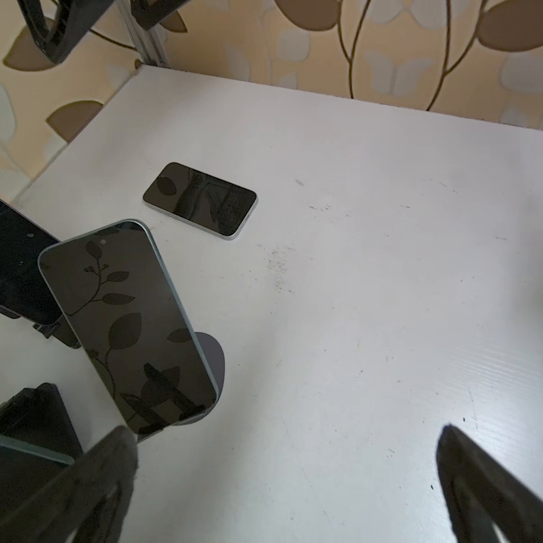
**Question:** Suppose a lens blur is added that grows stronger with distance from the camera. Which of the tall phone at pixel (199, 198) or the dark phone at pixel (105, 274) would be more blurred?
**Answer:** the tall phone

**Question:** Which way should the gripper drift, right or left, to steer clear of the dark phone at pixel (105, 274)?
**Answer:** right

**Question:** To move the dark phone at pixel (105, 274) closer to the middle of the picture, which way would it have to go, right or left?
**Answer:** right

